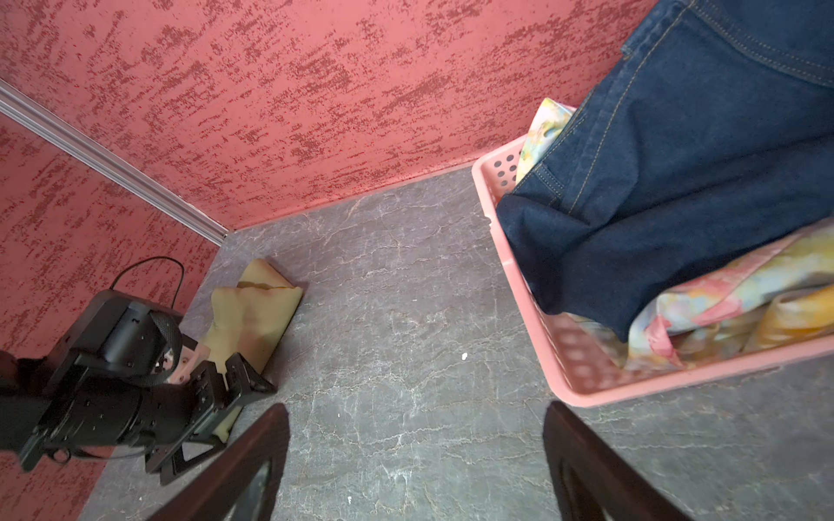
fingertip-to-pink basket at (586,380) distance: 23.1 centimeters.
